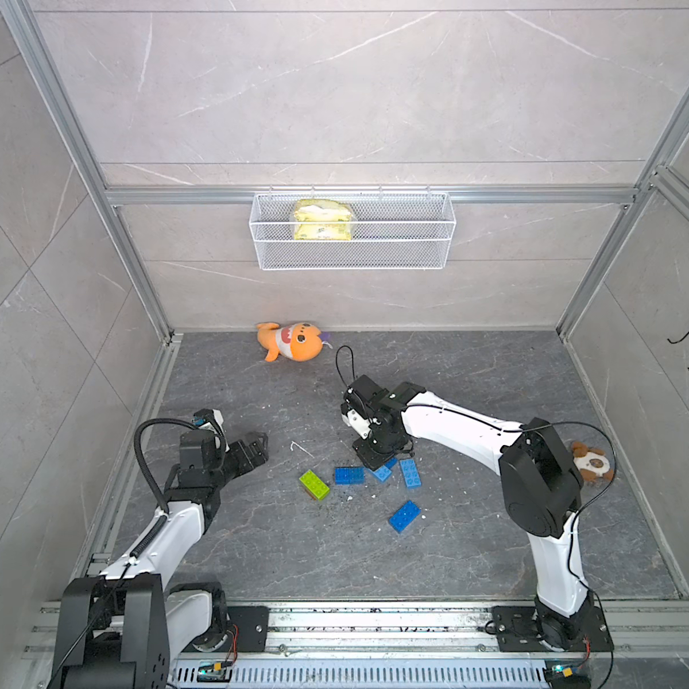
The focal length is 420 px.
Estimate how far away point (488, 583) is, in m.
0.806
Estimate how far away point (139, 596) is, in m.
0.425
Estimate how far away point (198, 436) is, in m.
0.695
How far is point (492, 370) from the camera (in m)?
1.149
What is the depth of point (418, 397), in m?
0.669
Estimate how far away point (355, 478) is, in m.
0.925
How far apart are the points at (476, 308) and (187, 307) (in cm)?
84.0
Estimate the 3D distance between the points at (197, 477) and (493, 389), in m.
0.765
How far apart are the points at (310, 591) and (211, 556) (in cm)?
21.2
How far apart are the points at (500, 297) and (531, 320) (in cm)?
14.8
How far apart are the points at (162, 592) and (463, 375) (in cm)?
88.6
